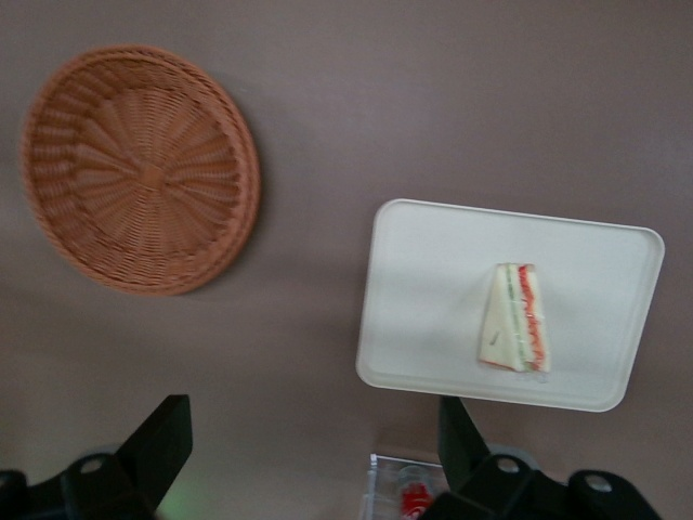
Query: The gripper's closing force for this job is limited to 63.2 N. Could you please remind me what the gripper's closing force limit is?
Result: 63.2 N
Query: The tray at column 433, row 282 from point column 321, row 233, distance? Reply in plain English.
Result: ~16 centimeters
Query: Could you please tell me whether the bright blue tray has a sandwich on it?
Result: Yes, but the tray is white.
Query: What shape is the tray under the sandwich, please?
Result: It is a rectangle with rounded corners.
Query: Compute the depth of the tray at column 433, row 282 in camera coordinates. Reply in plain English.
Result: 57 centimeters or so.
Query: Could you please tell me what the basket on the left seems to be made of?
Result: It seems to be made of woven wicker or a similar material.
